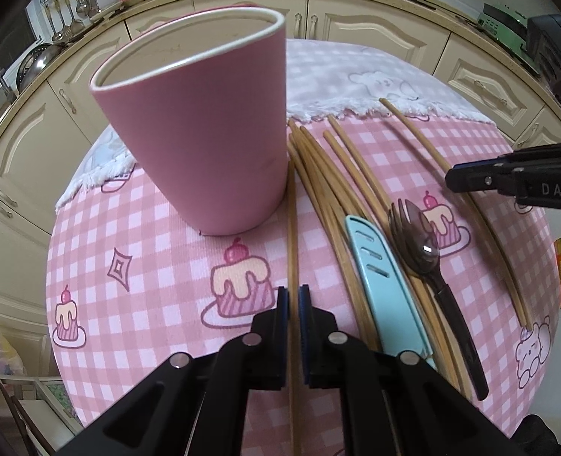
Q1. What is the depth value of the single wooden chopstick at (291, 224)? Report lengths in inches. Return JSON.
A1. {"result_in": 5.7}

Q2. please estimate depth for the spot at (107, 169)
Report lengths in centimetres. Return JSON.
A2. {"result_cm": 16.8}

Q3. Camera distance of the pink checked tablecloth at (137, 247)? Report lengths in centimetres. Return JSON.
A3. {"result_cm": 14.1}

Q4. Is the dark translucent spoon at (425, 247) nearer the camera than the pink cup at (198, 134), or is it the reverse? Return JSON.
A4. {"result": "pink cup"}

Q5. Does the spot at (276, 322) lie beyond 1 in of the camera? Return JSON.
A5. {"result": true}

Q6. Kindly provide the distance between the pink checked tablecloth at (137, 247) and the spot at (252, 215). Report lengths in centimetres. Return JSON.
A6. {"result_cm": 8.8}

